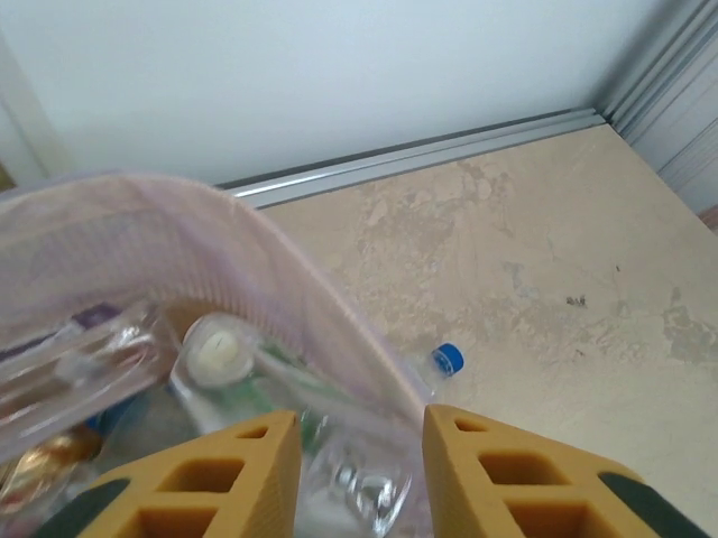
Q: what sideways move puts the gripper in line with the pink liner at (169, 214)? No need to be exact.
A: From here, 9 centimeters left.
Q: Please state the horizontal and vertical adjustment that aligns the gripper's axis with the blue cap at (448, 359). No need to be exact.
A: The gripper should go 10 centimeters right and 22 centimeters down.
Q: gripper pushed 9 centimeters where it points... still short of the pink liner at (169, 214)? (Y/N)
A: Y
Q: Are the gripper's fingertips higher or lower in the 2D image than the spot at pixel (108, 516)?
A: In the 2D image, the gripper's fingertips appear higher than the spot at pixel (108, 516).
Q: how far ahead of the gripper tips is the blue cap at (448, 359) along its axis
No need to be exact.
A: The blue cap at (448, 359) is 30 centimeters ahead.
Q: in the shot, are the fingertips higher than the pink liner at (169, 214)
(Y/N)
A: N.
